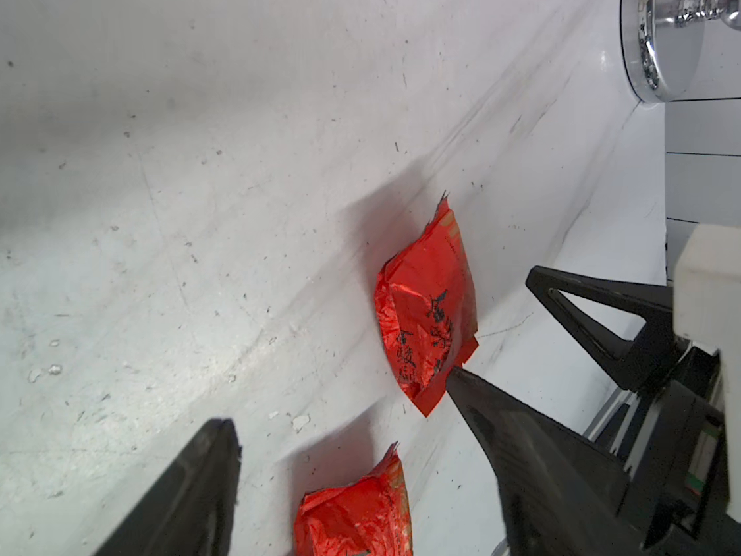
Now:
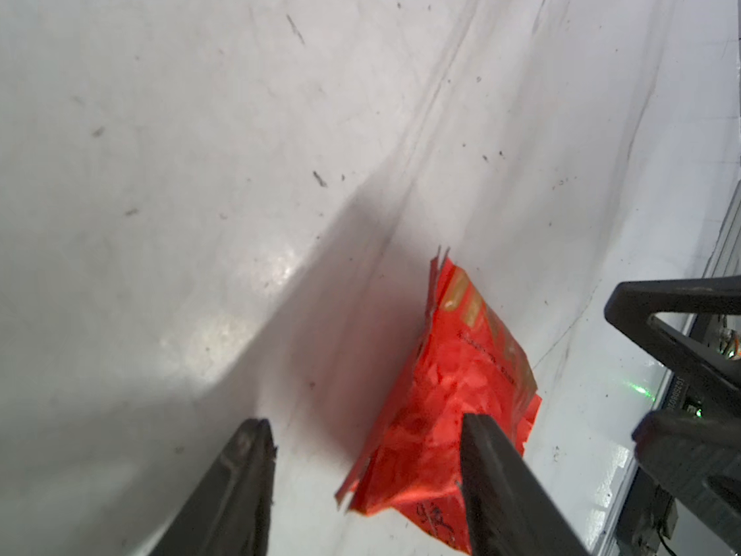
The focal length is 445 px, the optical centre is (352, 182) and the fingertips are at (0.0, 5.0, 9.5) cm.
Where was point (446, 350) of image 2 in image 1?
[434, 244]
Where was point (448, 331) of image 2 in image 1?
[438, 235]
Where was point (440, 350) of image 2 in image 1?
[431, 243]
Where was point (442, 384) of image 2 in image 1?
[426, 261]
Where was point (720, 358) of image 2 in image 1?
[595, 327]
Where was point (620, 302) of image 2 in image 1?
[533, 277]
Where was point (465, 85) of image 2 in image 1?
[469, 141]
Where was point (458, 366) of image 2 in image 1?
[438, 254]
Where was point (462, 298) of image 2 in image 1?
[449, 223]
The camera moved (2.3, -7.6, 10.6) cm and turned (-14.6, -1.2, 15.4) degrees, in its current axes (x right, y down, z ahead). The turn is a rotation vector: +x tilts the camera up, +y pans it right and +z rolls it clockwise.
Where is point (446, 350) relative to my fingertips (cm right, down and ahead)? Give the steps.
Match in image 1: (434, 244)
Lens distortion: small
Without the rotation = (434, 244) rotated by (14.6, 1.2, -15.4) degrees = (442, 106)
Shift in y = 106 - 350 = -244 px
Pixels from centre = 106 - 182 = -76 px
Depth = (focal length × move down - pixels from centre × move ahead) / shift = (445 × (-7.6) - (-76) × 10.6) / (-244) = (-3382 - (-805.6)) / (-244) = -2576.4 / (-244) = 10.6 cm
Right of the camera ≈ 2.2 cm
Down from the camera ≈ 3.7 cm
From the fingertips = (right, down, depth) - fingertips = (2.2, 3.7, 10.6) - (0.0, 5.0, 9.5) = (2.2, -1.3, 1.1) cm
Between the fingers? maybe
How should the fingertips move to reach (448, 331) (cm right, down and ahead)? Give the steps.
Match in image 1: (438, 235)
Lens distortion: small
Without the rotation = (438, 235) rotated by (14.6, 1.2, -15.4) degrees = (444, 96)
Shift in y = 96 - 331 = -235 px
Pixels from centre = 96 - 182 = -86 px
Depth = (focal length × move down - pixels from centre × move ahead) / shift = (445 × (-7.6) - (-86) × 10.6) / (-235) = (-3382 - (-911.6)) / (-235) = -2470.4 / (-235) = 10.5 cm
Right of the camera ≈ 2.3 cm
Down from the camera ≈ 3.3 cm
From the fingertips = (right, down, depth) - fingertips = (2.3, 3.3, 10.5) - (0.0, 5.0, 9.5) = (2.3, -1.7, 1.0) cm
Between the fingers? no
